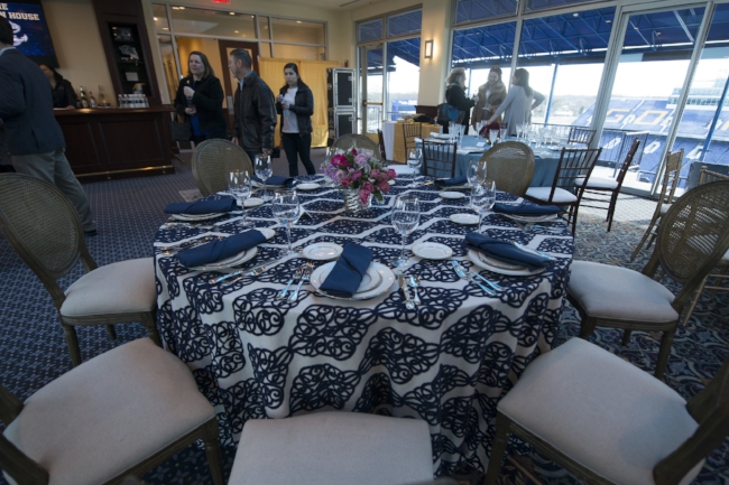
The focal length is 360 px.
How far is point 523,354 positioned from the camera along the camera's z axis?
46.1 inches

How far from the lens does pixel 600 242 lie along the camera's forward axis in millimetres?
3499

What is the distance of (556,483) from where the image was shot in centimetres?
131

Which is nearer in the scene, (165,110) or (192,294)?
(192,294)

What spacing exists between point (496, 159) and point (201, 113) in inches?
139

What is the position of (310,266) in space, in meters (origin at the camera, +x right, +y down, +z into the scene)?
(-0.18, 0.08, 1.19)

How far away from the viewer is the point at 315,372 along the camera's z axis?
3.31ft

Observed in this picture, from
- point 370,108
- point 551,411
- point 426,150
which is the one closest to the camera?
point 551,411

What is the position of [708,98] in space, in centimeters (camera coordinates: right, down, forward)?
(459, -192, 474)

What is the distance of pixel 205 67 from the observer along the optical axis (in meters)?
4.17

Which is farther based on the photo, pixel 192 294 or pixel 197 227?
pixel 197 227

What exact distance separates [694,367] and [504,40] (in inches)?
273

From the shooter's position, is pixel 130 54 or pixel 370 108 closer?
pixel 130 54

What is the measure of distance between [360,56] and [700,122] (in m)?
7.47

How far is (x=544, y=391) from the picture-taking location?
1055 mm

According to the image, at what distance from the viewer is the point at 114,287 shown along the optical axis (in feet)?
5.16

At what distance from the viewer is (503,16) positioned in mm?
6298

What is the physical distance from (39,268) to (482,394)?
182cm

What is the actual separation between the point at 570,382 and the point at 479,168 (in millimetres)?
1071

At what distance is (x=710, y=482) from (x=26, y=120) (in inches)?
185

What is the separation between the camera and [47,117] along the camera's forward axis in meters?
3.02

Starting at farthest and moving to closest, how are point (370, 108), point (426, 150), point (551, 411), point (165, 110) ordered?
point (370, 108) > point (165, 110) > point (426, 150) > point (551, 411)

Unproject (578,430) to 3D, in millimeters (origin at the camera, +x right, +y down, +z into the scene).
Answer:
(580, 513, 942)
